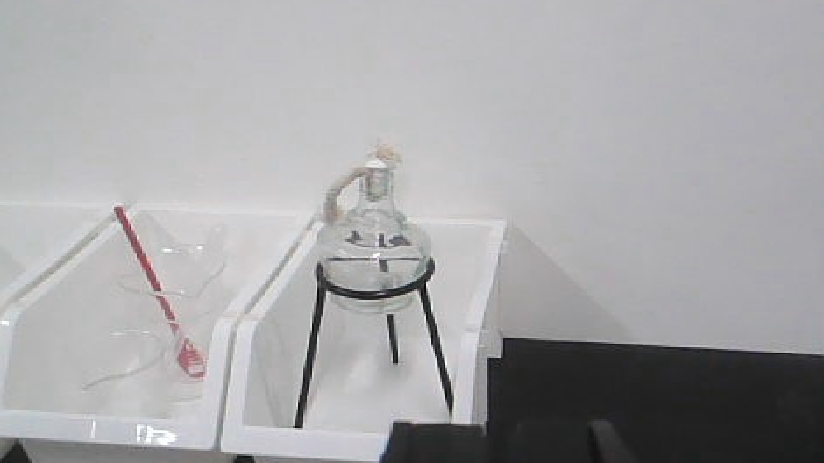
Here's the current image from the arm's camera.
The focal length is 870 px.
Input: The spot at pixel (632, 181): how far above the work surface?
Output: 0.147 meters
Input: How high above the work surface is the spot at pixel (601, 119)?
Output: 0.197 meters
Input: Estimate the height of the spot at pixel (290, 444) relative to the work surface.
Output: 0.061 meters
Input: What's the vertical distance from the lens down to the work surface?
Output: 0.410 meters
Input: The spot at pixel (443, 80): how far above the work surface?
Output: 0.224 meters
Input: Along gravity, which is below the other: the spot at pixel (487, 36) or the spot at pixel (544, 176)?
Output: the spot at pixel (544, 176)
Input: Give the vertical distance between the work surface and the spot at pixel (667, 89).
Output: 0.222 meters
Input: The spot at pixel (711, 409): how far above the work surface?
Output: 0.000 meters
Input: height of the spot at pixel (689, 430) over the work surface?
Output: 0.000 meters
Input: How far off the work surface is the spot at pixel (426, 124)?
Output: 0.189 meters
